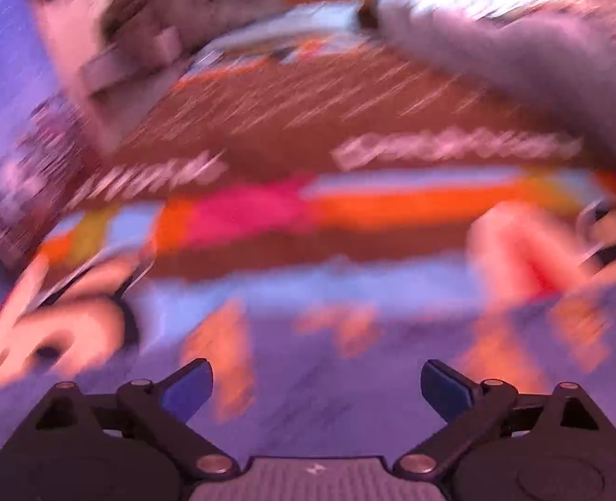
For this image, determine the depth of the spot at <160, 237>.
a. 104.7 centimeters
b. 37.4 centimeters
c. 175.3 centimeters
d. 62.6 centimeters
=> b. 37.4 centimeters
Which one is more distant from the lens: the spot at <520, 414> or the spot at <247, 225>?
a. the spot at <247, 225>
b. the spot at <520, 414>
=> a. the spot at <247, 225>
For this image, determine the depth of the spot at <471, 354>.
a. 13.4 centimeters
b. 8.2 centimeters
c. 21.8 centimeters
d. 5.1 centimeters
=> c. 21.8 centimeters
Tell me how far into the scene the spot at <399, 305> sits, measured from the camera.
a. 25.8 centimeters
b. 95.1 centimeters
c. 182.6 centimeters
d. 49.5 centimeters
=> a. 25.8 centimeters
